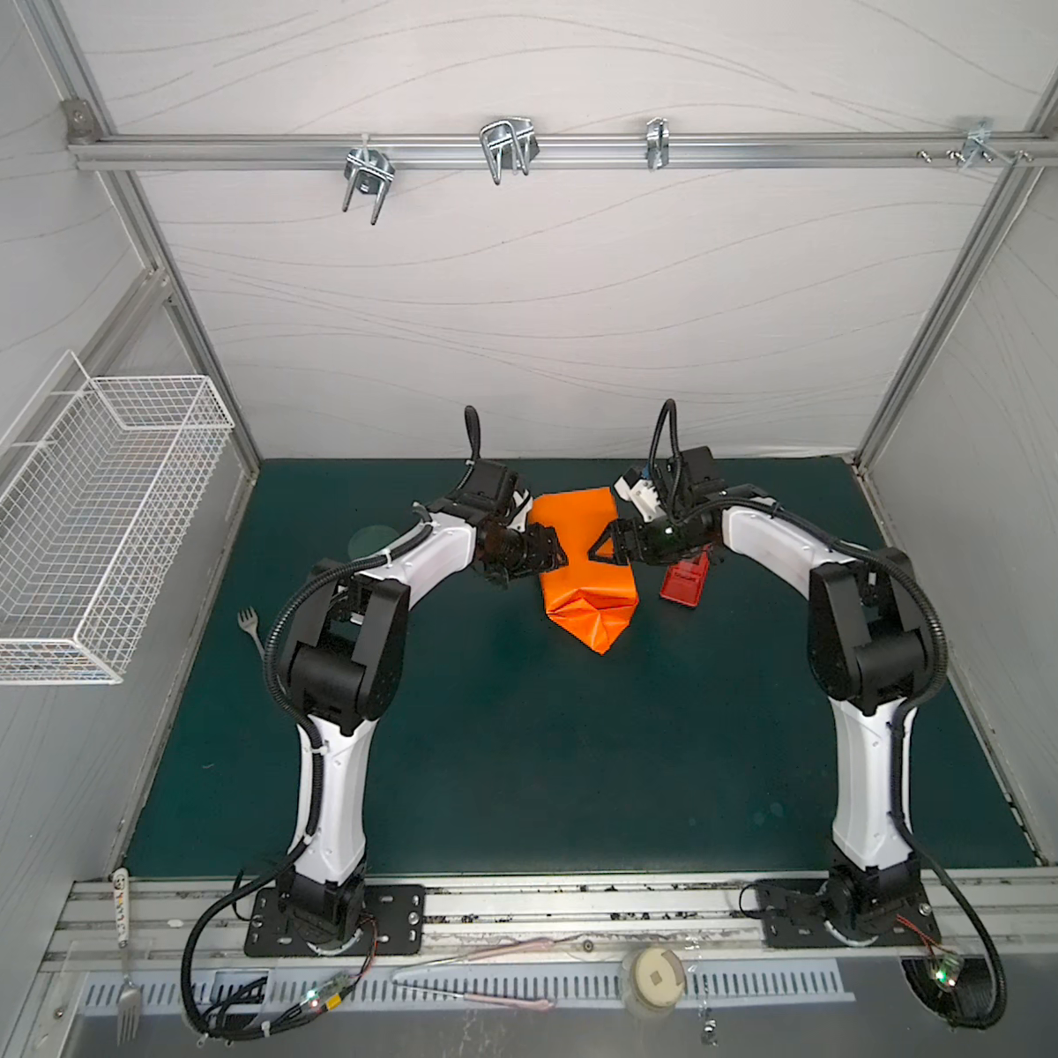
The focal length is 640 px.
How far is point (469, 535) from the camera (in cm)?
73.1
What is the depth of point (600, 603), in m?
0.989
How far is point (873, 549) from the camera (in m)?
0.622
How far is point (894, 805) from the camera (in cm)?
62.2
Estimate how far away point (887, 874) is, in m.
0.652
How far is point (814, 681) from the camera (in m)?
0.626
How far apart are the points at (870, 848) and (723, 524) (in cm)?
36.2
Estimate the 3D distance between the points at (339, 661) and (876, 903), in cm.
59.3
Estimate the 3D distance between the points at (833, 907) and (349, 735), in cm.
57.6
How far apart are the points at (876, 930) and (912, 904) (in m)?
0.048
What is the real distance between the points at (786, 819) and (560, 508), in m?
0.551
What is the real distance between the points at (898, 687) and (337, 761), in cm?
52.3
